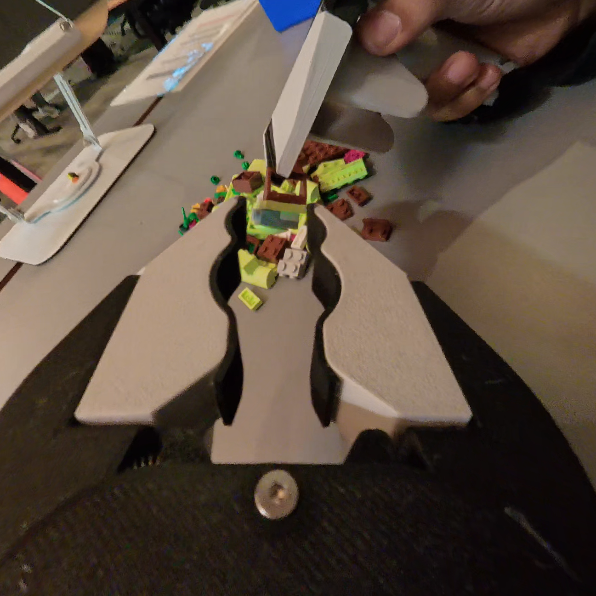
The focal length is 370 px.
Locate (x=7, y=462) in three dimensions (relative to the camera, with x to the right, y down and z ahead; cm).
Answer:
(-4.5, 2.4, 6.0)

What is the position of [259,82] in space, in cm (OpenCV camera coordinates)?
(-4.4, -24.8, 38.6)

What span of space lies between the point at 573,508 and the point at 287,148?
12.1 cm

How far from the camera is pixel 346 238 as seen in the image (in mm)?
109

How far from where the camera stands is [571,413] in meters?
0.139

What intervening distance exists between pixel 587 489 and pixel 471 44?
0.671 feet

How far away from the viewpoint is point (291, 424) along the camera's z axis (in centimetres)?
18.1

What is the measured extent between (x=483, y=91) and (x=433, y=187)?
55 millimetres

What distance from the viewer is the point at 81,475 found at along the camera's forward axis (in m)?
0.059

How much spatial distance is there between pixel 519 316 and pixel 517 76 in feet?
0.536

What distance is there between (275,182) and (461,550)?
0.407ft

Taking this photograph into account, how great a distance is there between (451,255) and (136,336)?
0.515 feet

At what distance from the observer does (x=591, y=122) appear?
18.7 cm

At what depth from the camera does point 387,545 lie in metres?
0.052

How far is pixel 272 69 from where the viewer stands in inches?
15.40

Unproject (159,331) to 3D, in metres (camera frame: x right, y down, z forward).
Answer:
(-0.030, 0.006, 0.080)

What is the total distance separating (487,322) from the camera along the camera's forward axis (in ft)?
0.539

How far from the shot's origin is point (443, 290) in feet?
0.590
